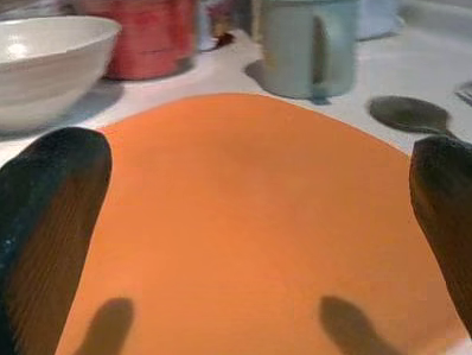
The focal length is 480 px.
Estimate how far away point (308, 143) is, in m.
0.29
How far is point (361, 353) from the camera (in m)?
0.15
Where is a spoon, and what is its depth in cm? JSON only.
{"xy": [401, 113], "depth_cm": 33.8}
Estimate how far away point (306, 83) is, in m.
0.38
